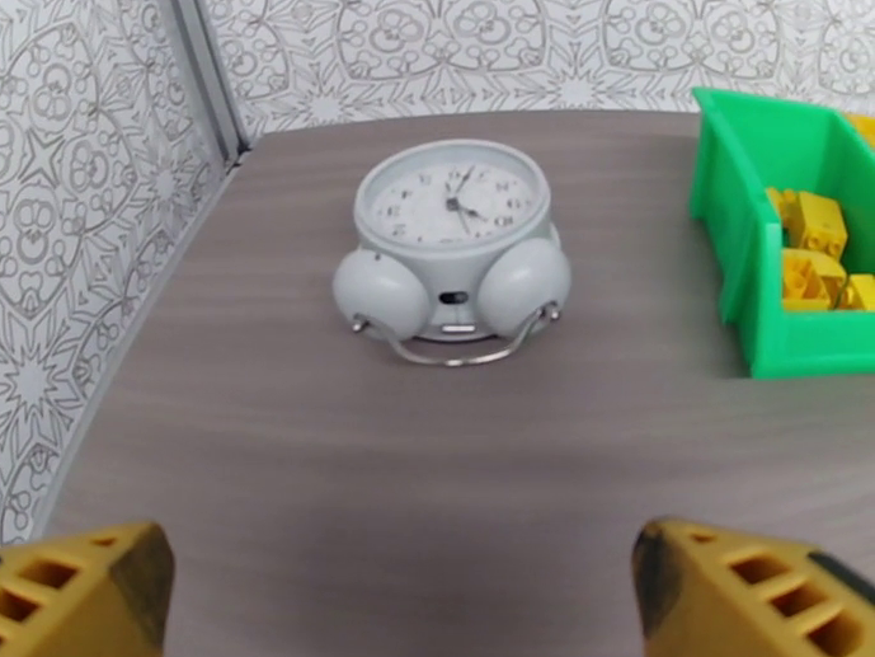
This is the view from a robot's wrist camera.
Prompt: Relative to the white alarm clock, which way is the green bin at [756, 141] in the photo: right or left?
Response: right

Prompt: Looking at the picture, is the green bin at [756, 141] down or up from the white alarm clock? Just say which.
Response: up

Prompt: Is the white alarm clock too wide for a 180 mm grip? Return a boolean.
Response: false

